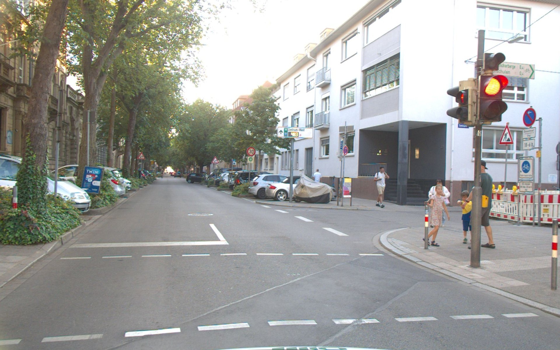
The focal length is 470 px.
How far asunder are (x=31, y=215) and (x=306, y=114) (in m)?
32.3

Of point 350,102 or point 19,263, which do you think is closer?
point 19,263

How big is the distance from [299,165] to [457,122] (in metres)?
33.3

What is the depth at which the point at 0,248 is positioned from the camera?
843cm

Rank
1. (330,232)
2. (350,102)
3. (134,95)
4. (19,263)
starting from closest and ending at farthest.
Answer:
(19,263) → (330,232) → (350,102) → (134,95)

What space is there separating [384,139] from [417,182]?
12.2 ft

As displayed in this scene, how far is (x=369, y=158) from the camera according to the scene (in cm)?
2878

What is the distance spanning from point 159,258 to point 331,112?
26786mm

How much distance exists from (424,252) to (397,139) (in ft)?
67.3

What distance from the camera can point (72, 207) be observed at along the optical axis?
1138 centimetres

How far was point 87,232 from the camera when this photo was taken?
1138cm

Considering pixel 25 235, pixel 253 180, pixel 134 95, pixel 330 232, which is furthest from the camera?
pixel 134 95

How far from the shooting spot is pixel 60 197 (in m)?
11.8

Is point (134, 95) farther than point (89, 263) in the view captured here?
Yes

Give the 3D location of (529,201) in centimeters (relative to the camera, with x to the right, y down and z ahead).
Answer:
(817, 95, 1571)

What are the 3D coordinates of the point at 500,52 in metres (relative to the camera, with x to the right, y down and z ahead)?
(3.65, -1.92, 7.94)

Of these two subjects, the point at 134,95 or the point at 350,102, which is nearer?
the point at 350,102

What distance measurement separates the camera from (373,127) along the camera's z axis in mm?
27725

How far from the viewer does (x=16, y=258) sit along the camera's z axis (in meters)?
7.71

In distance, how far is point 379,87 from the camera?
2694 centimetres

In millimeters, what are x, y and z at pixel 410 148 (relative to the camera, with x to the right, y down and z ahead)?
(7384, -1322, 27560)

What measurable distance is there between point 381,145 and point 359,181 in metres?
2.64

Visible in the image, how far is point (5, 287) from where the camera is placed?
6106 millimetres
